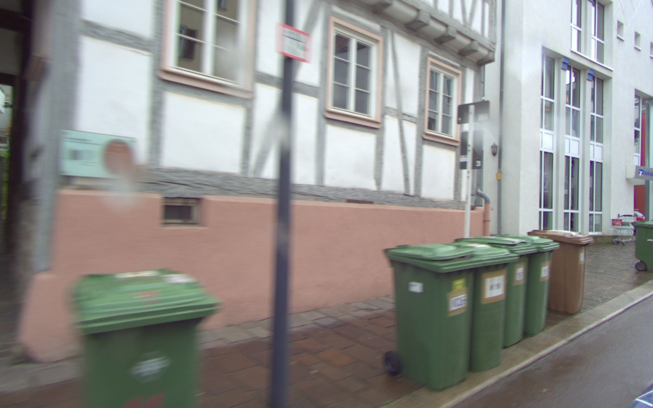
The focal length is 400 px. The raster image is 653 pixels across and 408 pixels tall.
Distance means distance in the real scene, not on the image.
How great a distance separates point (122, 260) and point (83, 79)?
1691mm

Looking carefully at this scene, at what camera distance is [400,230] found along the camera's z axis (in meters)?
6.33

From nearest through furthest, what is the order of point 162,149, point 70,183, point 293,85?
point 293,85 → point 70,183 → point 162,149

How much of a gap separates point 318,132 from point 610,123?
14918 millimetres

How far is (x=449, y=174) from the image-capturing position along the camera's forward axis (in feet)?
24.0

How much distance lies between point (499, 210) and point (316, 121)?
914 centimetres

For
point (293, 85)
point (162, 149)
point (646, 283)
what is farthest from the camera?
point (646, 283)

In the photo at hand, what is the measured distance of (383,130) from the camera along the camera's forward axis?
626cm

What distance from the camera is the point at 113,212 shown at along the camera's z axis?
150 inches

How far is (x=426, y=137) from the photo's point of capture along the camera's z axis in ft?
22.7

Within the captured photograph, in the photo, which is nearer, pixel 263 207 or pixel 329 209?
pixel 263 207

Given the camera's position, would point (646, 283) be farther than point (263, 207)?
Yes

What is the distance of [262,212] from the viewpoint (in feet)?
15.7

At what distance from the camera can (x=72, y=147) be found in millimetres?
3662

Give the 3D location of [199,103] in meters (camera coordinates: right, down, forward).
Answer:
(-1.41, -1.07, 4.45)

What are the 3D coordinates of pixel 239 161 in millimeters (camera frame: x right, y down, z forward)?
(-1034, -490, 4745)

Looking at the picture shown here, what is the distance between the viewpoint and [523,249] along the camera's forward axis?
4036 mm

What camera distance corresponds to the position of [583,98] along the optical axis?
569 inches

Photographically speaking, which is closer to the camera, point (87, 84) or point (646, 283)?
point (87, 84)

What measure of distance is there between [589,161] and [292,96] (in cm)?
1521

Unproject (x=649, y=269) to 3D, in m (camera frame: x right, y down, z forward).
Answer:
(7.08, 1.38, 8.84)

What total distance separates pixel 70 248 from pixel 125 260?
0.47 meters

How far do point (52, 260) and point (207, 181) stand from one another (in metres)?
1.60
